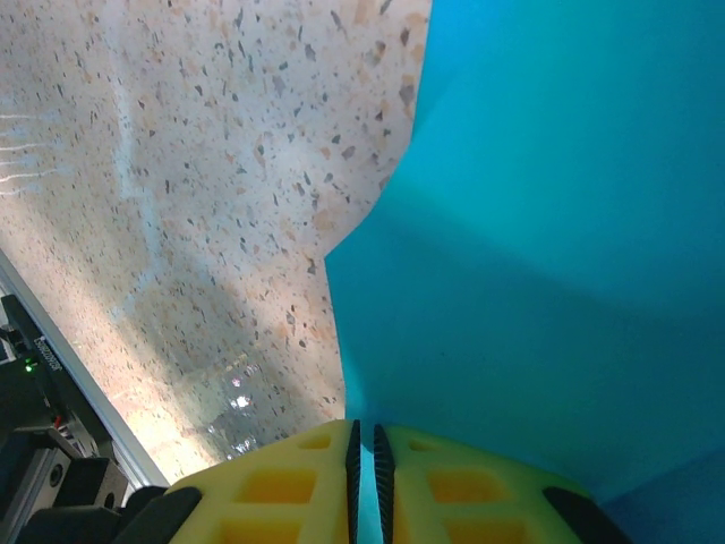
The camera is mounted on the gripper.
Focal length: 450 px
- How should I move — left/right, up/down — so the gripper aims at the teal paper sheet at 527,286 (centimetres)? No need to be exact.
- Right: 2 cm, up: 4 cm.
- The teal paper sheet at 527,286 is how far from the camera (centimetres)? No need to be exact.
- 6 cm.
